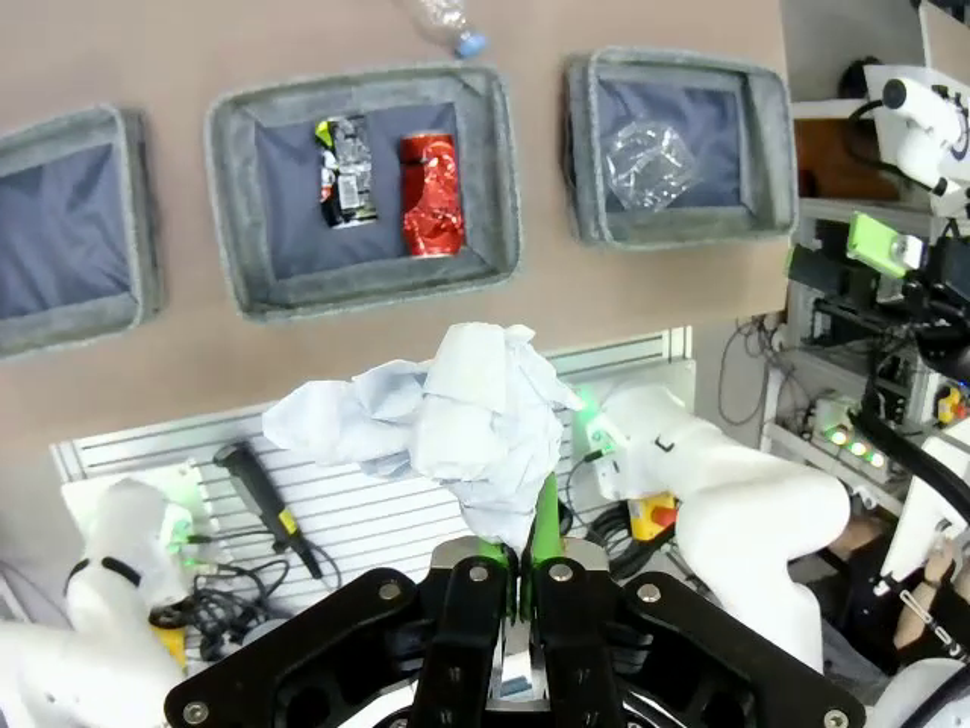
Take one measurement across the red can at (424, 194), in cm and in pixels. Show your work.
Actual size ≈ 5.6 cm
Endpoints: (403, 196), (459, 193)
Size in the image = √((459 - 403)² + (196 - 193)²) = 56 px
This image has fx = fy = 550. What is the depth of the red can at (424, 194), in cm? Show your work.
Distance = focal length × actual size / size in the image = 550 × 5.6 / 56 = 55.0 cm
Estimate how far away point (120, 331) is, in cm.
43.5
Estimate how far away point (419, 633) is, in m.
0.105
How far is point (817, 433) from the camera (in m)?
2.152
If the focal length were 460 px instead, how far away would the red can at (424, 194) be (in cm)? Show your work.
Distance = focal length × actual size / size in the image = 460 × 5.6 / 56 = 46.0 cm
